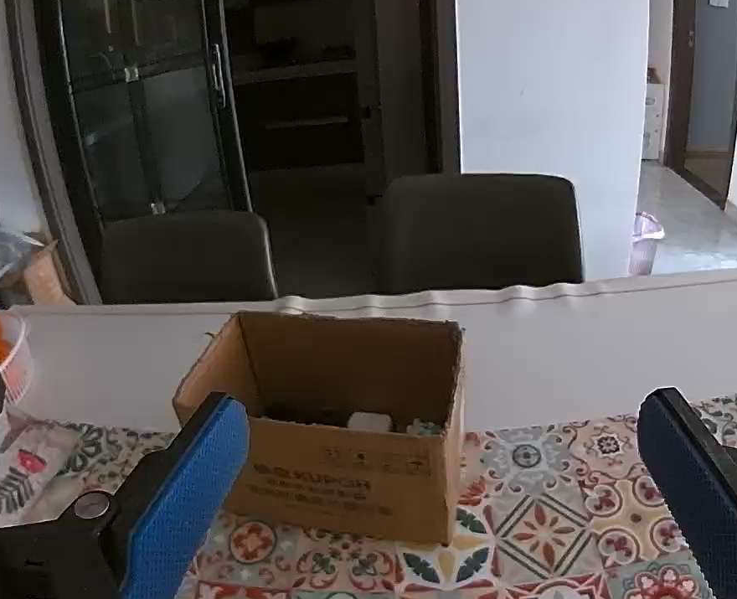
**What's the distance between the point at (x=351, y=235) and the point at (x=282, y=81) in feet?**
4.5 feet

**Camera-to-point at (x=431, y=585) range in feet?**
1.3 feet

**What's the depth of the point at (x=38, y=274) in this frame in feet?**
5.7 feet

